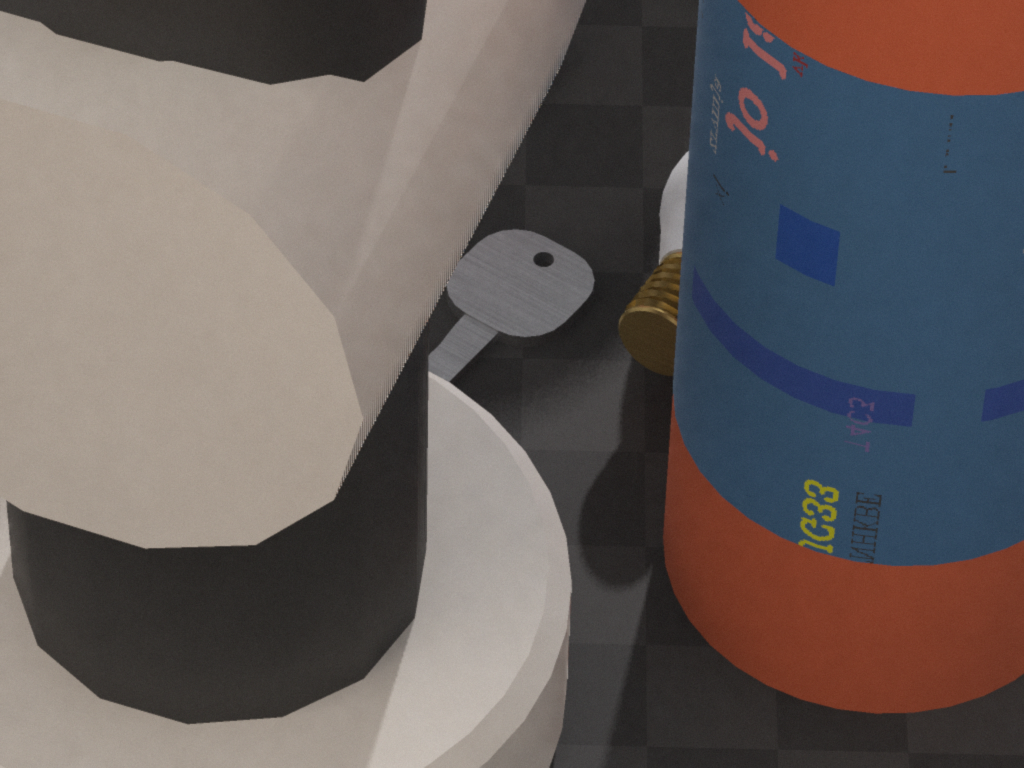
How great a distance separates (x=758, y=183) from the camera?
29.02 inches

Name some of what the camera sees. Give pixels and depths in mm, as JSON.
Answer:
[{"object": "key", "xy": [510, 298], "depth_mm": 877}]

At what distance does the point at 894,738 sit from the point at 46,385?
191mm

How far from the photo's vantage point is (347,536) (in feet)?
2.442

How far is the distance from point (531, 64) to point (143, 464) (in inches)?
3.37

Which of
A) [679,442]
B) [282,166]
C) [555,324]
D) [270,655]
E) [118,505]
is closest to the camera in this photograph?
[282,166]

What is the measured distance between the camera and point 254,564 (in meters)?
0.738

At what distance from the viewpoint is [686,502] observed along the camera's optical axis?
2.662 feet

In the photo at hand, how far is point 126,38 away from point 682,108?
276 mm

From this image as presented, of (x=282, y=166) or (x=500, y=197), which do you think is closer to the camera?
(x=282, y=166)

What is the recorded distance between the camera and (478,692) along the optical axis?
0.772 m

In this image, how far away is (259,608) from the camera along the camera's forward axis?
0.747 metres

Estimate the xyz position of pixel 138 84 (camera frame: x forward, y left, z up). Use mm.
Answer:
(652, 52, 42)

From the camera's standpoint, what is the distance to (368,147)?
2.199ft

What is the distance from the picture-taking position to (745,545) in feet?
2.618

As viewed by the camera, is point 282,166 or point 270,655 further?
point 270,655

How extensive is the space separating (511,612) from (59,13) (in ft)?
0.556

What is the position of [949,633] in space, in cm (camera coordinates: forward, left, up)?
(80.1, -7.5, -4.3)
